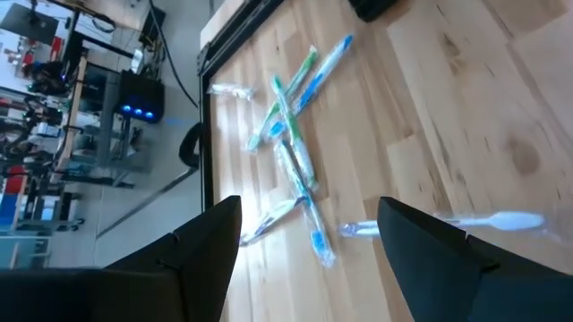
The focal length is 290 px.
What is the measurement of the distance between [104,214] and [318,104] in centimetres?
472.2

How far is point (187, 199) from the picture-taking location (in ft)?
8.43

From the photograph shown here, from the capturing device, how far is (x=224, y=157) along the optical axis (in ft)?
1.87

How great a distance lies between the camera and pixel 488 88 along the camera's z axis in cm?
25.8

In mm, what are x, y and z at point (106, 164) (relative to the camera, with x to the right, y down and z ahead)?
(-1918, 4, 3049)

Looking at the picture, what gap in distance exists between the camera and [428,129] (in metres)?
0.29

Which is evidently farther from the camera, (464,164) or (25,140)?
(25,140)

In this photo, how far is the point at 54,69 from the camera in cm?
325.4

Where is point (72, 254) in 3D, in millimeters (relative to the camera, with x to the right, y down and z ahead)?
(-3098, 1308, 4130)

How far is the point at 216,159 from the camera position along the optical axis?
0.59 meters

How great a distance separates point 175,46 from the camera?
3.49 meters

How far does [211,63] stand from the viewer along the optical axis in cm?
64.9

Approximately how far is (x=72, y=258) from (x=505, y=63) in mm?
5249

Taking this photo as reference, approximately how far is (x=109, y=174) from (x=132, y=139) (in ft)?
1.64

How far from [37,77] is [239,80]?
376.7 centimetres

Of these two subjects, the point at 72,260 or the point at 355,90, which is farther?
the point at 72,260

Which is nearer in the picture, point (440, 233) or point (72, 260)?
point (440, 233)
